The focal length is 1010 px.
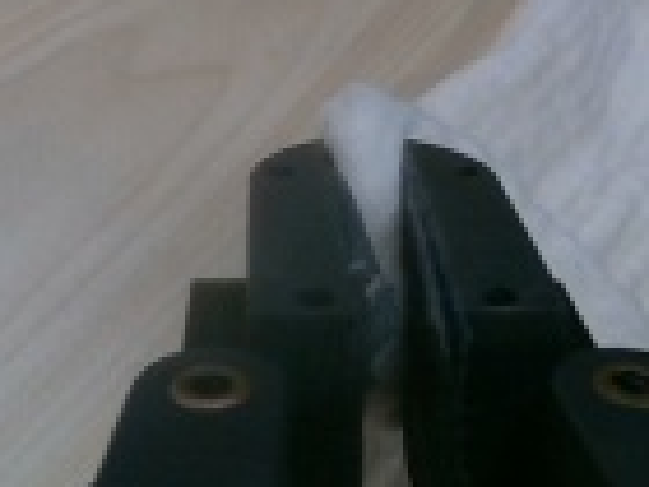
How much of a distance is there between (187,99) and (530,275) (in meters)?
0.15

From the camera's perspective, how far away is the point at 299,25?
247 mm

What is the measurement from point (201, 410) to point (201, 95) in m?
0.17

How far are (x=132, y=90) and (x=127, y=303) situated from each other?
0.167ft

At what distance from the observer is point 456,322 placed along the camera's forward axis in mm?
80

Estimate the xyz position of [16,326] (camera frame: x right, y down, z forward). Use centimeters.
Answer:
(-5.7, 1.5, 18.5)

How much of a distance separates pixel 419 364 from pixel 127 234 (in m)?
0.12

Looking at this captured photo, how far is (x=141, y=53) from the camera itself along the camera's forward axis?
224 mm

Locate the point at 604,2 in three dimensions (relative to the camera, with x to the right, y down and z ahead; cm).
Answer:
(7.7, -6.6, 27.7)

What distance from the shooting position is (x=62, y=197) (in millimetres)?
200

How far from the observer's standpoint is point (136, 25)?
22.7 centimetres

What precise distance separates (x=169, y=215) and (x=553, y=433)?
5.70 inches

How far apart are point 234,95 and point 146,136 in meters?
0.03

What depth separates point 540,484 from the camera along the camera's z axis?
78mm

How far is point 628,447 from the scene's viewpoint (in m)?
0.07

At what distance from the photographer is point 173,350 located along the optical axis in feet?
0.64

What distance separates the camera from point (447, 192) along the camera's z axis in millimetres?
95

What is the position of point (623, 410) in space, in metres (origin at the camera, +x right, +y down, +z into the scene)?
(0.020, 0.011, 0.070)
